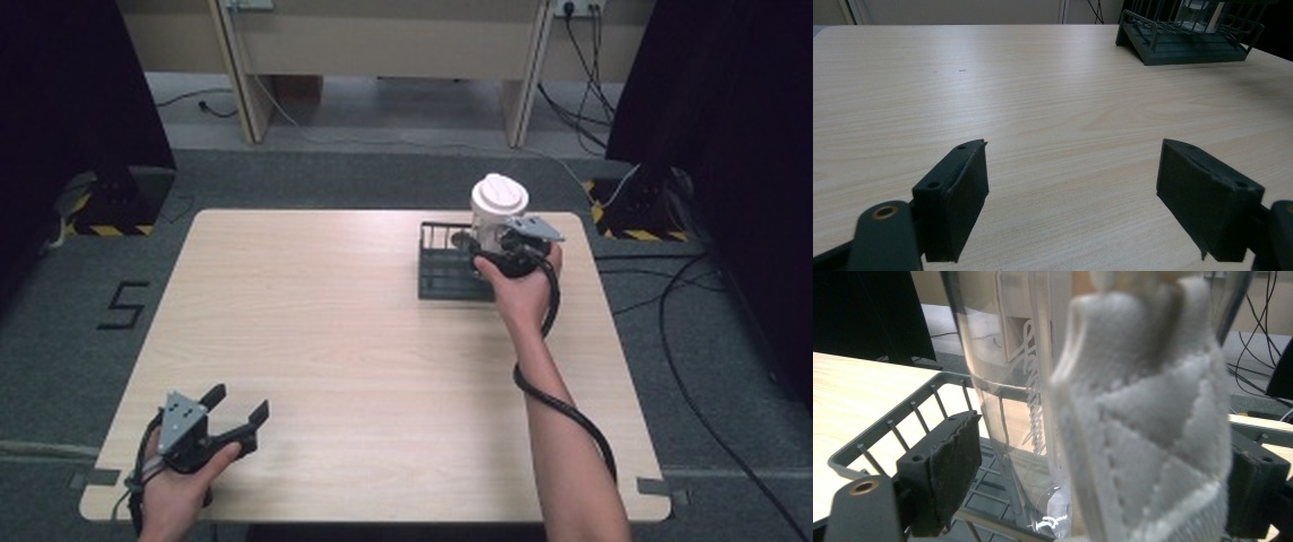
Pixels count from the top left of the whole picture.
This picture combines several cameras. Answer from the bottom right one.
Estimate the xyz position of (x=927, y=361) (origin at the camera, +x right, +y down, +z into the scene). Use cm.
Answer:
(-74.8, -27.4, 147.5)

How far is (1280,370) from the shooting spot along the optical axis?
3.444 feet

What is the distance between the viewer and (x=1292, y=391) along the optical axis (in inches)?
43.61

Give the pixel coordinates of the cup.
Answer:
(1009, 431)

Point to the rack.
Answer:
(895, 421)

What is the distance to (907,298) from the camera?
1.105m

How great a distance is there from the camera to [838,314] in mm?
1070

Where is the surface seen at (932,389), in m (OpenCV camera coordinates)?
(-0.089, -0.014, 0.182)

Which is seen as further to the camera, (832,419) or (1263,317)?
(1263,317)

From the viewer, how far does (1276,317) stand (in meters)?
1.146

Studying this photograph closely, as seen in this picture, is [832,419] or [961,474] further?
[832,419]

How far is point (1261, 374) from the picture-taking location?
1499 mm

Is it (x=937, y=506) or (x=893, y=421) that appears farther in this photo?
(x=893, y=421)

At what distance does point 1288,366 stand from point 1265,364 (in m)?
0.598

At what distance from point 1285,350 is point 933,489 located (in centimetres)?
138.8

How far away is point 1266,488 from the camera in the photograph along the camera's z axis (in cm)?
6.3

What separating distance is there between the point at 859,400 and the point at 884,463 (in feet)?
0.480

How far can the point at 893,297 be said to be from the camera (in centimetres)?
111.1

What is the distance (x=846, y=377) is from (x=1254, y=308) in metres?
1.534
